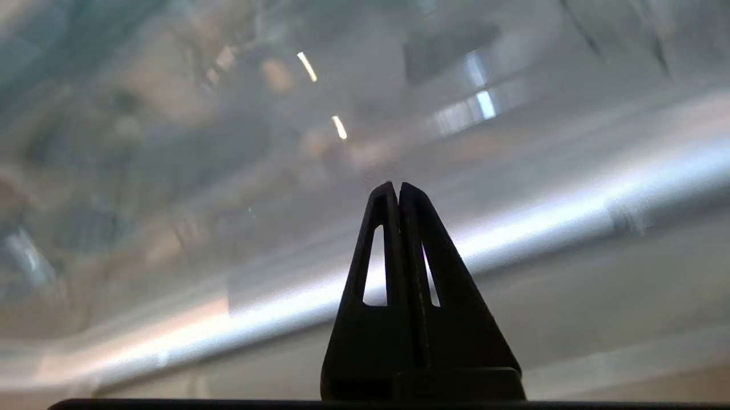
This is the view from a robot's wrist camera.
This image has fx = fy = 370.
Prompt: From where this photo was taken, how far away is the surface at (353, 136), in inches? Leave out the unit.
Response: 9.0

